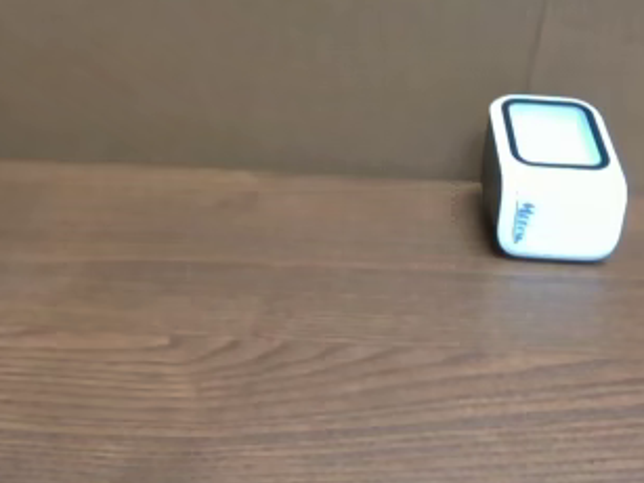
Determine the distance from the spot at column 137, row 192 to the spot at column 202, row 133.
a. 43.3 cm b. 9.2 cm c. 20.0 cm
b. 9.2 cm
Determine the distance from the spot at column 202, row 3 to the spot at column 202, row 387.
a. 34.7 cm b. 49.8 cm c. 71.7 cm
a. 34.7 cm
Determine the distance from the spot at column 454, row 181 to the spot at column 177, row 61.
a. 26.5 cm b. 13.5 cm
a. 26.5 cm
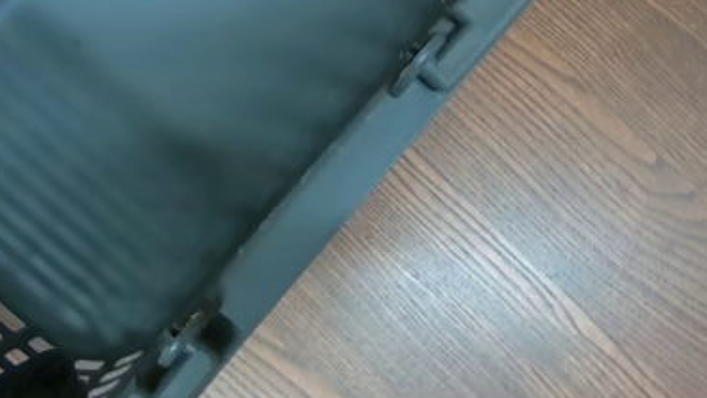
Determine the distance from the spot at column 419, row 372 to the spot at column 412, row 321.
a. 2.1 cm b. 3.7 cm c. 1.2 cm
b. 3.7 cm
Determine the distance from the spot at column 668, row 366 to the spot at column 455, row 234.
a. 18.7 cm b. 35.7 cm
a. 18.7 cm
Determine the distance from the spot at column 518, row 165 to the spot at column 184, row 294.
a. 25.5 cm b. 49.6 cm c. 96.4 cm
a. 25.5 cm
